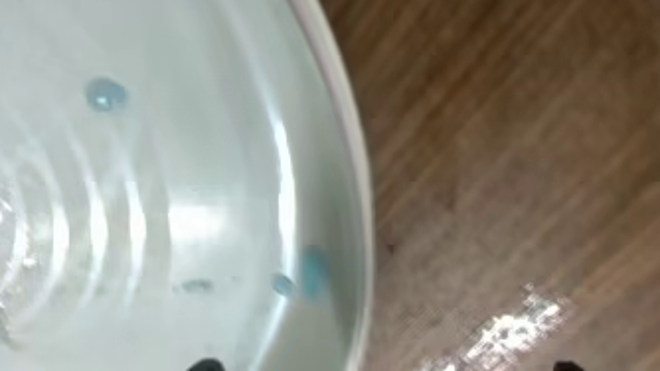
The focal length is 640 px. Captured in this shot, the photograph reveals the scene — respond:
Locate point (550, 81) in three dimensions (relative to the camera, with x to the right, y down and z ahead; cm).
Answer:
(3.8, -1.8, 10.6)

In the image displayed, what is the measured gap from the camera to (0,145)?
0.393ft

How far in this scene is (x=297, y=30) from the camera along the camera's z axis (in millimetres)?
103

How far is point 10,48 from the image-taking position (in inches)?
4.36

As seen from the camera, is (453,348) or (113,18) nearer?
(113,18)

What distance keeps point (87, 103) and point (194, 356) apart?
0.054 m

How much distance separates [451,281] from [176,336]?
5.6cm

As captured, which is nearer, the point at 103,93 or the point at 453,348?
the point at 103,93

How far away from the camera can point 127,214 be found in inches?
4.79

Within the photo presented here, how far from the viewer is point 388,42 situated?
4.21 inches

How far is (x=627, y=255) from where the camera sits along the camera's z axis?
0.398 feet

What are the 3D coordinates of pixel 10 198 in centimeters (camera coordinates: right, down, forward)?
(-5.9, 0.2, 12.5)

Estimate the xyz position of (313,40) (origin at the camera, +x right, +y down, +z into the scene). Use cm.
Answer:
(-0.3, -2.4, 10.4)

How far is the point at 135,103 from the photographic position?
0.112 metres

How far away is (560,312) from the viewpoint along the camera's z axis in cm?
13.0

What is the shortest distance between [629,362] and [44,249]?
0.400 ft

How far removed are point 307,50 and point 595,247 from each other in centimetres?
6.7

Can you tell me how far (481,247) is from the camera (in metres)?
0.125

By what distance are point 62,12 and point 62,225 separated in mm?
41

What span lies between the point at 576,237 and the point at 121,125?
3.39 inches
